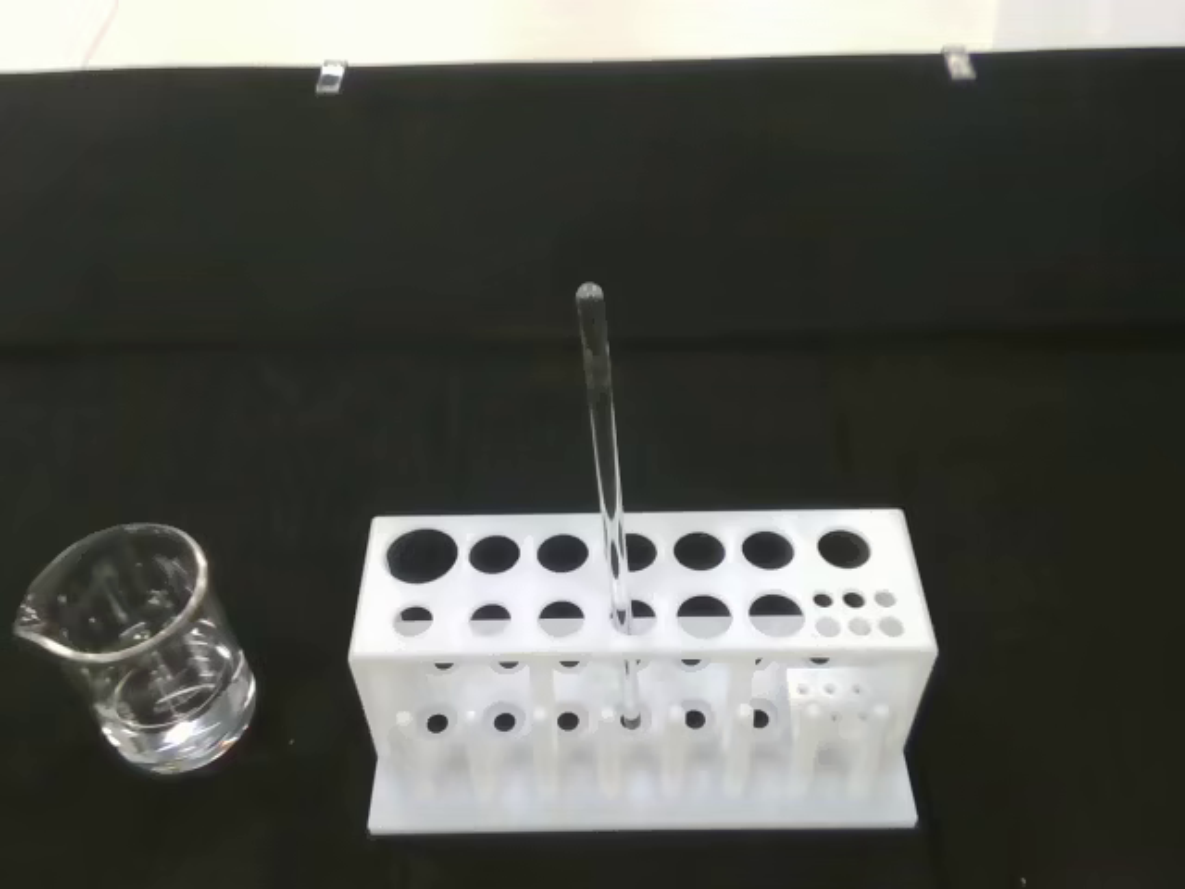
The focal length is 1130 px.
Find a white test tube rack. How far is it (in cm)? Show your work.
Pixel: (743, 736)
Opposite edges: (354, 675), (930, 667)
Size in the image = sqrt((930 - 354)^2 + (675 - 667)^2) = 576 px
True size ≈ 22.6 cm
Depth = focal length * true size / size in the image = 1130 * 22.6 / 576 = 44.3 cm
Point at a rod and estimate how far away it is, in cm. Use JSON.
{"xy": [589, 297], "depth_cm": 33.5}
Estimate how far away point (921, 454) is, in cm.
61.9
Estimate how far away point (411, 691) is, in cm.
45.5
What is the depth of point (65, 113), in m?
0.867
